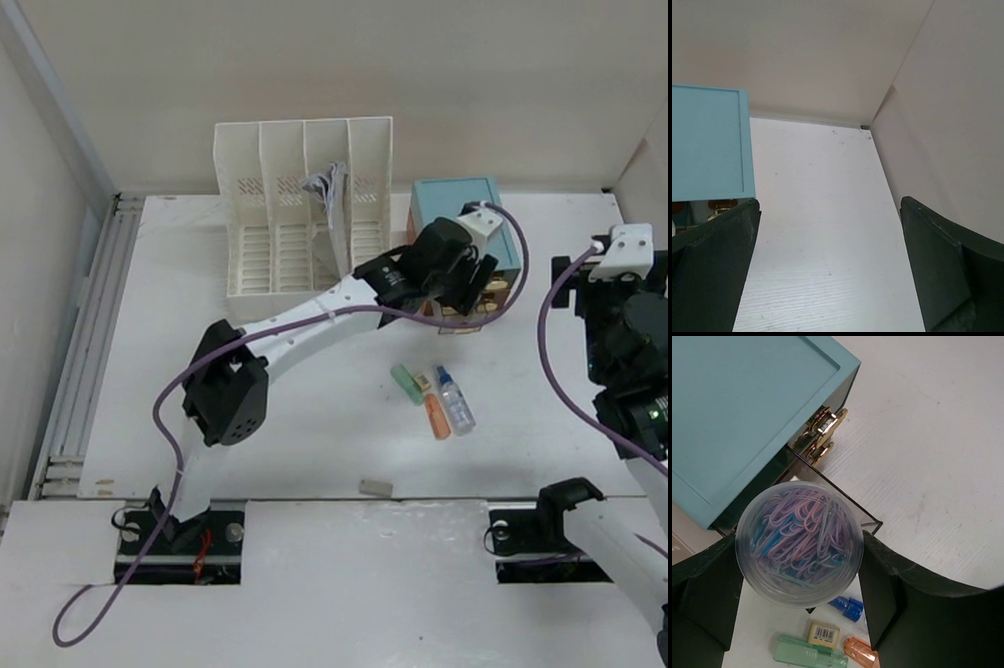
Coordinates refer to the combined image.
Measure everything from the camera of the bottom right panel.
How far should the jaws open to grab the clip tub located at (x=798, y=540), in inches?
2.4 inches
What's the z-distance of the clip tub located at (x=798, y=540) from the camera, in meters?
0.128 meters
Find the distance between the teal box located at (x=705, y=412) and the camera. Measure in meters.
0.183 meters
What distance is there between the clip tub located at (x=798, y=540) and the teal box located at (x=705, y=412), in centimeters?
11.7 centimeters
